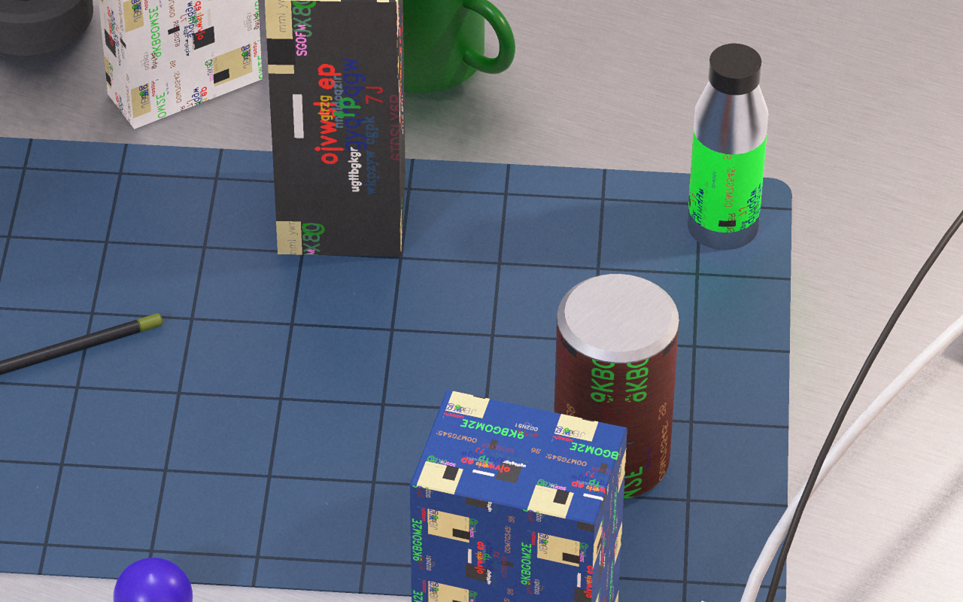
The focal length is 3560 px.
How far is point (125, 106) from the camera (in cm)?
219.5
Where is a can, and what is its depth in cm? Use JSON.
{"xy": [621, 367], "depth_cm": 190.5}
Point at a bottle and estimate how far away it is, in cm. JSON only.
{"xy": [728, 150], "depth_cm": 206.7}
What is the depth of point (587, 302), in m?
1.927
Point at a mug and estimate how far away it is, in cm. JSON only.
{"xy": [451, 43], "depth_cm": 219.8}
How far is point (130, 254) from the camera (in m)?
2.121
